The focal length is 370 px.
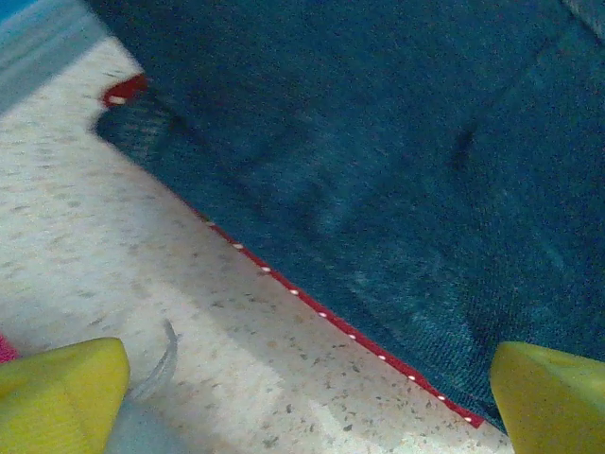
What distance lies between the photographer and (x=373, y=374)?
177 millimetres

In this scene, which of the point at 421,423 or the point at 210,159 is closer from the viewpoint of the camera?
the point at 210,159

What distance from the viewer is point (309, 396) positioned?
164 mm

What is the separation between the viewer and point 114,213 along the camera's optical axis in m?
0.174

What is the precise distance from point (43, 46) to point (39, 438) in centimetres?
22.0

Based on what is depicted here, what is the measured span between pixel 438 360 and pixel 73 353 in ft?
0.346

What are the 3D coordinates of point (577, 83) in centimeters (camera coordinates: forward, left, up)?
(17.7, -13.4, 7.0)

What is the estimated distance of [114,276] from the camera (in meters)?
0.162

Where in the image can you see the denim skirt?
[378,142]

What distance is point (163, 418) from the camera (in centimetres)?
14.5

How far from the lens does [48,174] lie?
17.2cm

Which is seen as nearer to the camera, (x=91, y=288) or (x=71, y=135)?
(x=91, y=288)

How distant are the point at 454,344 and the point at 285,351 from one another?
0.079 meters

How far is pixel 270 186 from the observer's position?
0.116 m

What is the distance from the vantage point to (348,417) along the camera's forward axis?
6.51 inches

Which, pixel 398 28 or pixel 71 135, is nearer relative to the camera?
pixel 398 28

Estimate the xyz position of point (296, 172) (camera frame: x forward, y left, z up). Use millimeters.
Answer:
(117, 2, 17)

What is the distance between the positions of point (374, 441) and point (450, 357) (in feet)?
0.234
